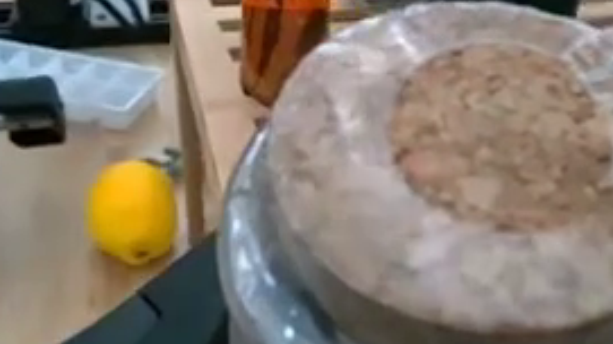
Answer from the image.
more distant: the cork lid or the lemon at (132, 218) = lemon
the lemon at (132, 218) width (real) (centimeters) = 4.8
